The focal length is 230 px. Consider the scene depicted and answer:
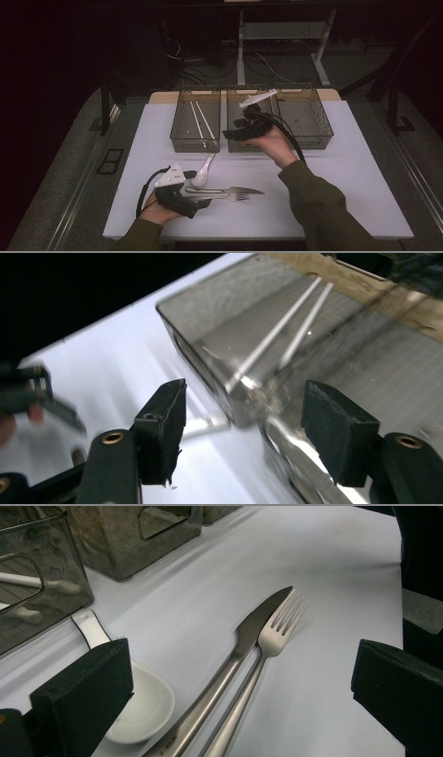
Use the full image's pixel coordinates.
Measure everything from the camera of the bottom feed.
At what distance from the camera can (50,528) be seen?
149 millimetres

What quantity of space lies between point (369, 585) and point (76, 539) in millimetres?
327

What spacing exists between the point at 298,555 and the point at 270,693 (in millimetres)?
215

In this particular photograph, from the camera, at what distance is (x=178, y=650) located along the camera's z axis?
7.11 inches

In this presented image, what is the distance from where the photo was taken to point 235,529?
339 mm

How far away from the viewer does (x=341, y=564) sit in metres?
0.303

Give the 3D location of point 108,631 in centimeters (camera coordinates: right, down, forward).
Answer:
(-9.4, -0.1, 18.6)

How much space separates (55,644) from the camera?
6.80 inches

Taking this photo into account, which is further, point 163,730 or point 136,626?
point 136,626

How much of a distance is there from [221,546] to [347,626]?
18.2 cm

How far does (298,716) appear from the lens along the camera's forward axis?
155 millimetres

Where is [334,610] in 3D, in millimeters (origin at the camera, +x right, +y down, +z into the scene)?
(116, -21, 234)

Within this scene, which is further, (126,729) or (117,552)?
(117,552)

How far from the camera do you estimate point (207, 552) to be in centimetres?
28.6

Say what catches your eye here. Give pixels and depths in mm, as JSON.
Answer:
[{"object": "knife", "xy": [230, 667], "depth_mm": 171}]

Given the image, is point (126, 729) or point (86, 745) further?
point (126, 729)

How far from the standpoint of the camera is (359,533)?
379 mm

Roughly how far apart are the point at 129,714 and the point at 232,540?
258mm
